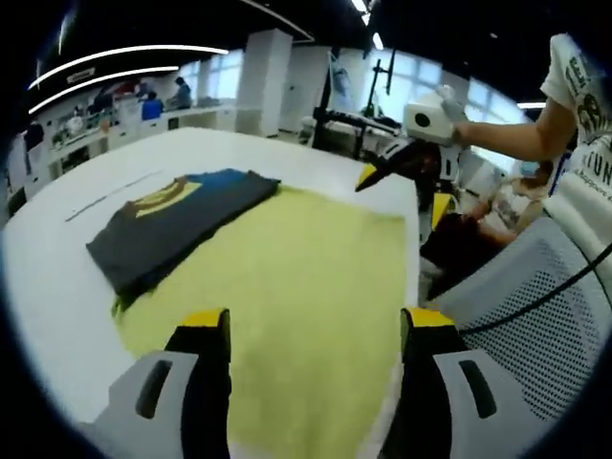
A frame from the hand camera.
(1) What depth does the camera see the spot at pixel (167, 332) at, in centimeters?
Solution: 12.2 cm
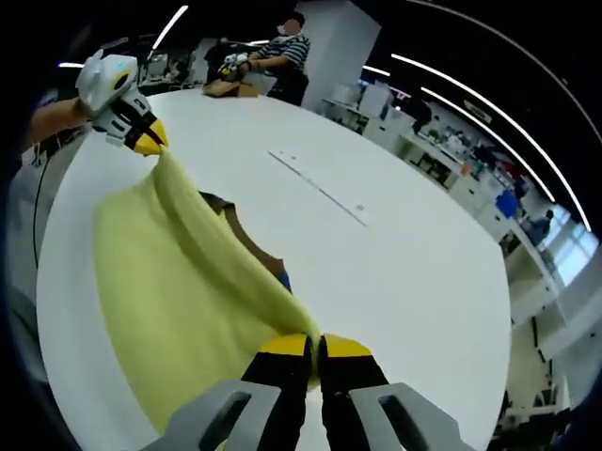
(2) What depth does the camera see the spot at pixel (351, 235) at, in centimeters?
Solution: 30.5 cm
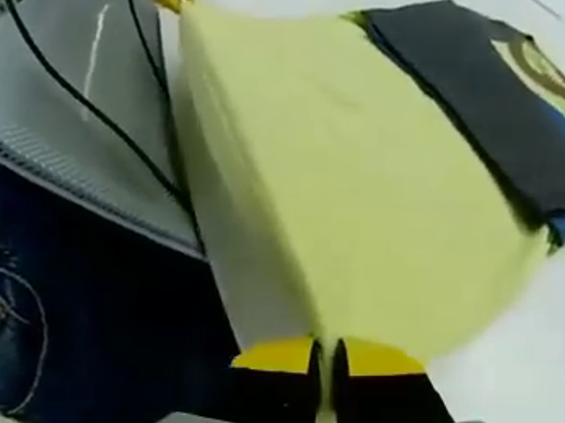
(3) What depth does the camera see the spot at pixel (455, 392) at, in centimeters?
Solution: 16.7 cm
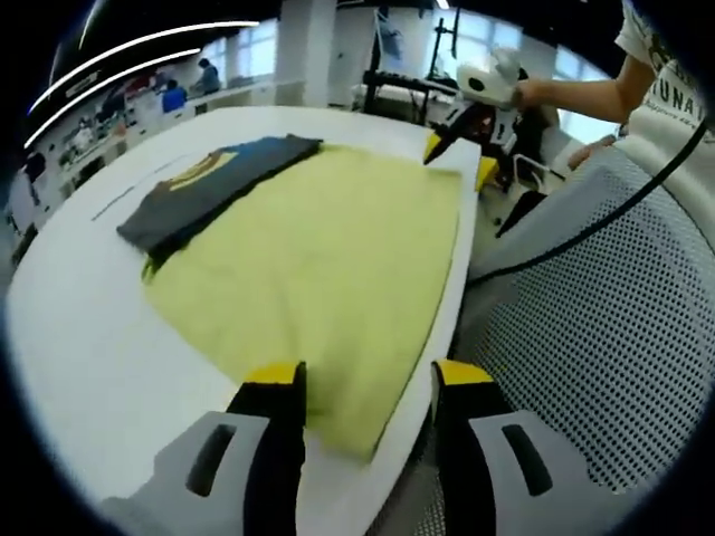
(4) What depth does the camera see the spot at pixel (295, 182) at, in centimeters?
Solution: 28.0 cm
